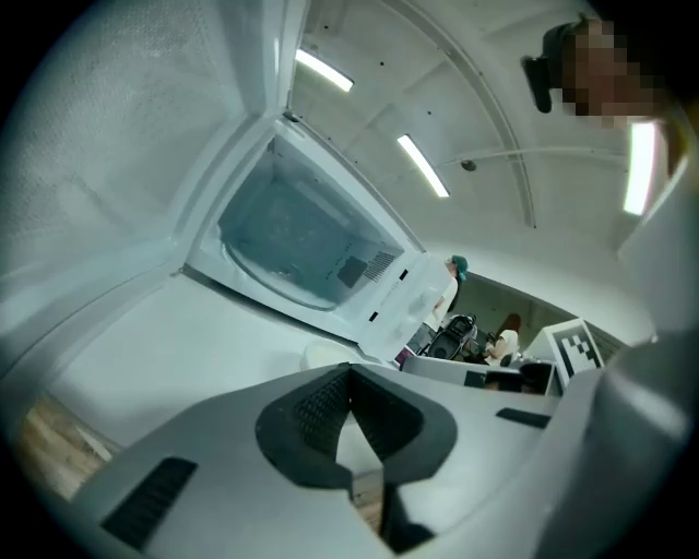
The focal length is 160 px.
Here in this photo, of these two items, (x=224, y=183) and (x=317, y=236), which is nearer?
(x=224, y=183)

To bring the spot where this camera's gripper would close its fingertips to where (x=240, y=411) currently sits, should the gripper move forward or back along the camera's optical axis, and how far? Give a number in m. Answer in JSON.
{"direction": "back", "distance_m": 0.061}

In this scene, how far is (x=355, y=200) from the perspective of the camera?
0.747 feet

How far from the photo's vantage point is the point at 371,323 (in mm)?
322

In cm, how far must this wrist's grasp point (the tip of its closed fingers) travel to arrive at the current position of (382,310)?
21.7

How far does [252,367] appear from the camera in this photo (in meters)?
0.140

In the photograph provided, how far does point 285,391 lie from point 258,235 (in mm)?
438

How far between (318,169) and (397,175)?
4.378m

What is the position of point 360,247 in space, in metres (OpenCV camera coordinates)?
(0.035, -0.090, 0.431)

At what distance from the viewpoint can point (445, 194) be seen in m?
2.280

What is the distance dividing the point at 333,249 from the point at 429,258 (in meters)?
0.297

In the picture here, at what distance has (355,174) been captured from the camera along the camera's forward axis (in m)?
0.209

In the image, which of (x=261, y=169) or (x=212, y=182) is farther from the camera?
(x=261, y=169)

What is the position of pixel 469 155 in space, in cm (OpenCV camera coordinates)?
(196.6, -203.9, 191.6)

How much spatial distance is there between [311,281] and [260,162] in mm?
290

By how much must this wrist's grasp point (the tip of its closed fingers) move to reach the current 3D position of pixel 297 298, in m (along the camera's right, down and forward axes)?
(-0.084, -0.027, 0.132)

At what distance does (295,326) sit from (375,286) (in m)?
0.163

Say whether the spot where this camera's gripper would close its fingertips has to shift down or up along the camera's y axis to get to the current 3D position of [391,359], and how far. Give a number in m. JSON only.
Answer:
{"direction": "down", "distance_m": 0.124}

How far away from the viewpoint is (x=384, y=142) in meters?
2.889

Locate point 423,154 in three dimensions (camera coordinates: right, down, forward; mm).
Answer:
(1076, -1810, 1885)

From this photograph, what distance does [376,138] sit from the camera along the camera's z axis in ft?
9.517

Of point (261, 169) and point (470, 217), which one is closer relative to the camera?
point (261, 169)

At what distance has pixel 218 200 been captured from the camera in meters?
0.154

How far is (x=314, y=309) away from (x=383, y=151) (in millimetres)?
4268

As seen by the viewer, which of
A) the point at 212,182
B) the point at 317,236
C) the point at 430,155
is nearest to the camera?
the point at 212,182

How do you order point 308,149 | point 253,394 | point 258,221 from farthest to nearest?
point 258,221, point 308,149, point 253,394

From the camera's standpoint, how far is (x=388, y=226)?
0.852 ft
